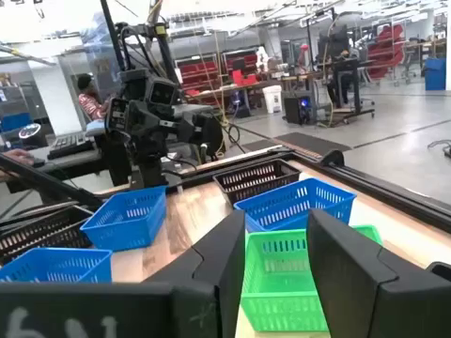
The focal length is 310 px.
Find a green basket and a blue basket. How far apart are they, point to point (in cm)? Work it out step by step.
Green basket: pixel (280, 304), depth ≈ 28.6 cm
Blue basket: pixel (122, 228), depth ≈ 50.3 cm
Difference across the image ≈ 24.0 cm
Depth difference = 50.3 − 28.6 = 21.7 cm
Distance = √(difference across the image² + depth difference²) = √(24.0² + 21.7²) = 32.4 cm
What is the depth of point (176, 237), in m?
0.523
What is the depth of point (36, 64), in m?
3.410
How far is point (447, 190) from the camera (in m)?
2.312
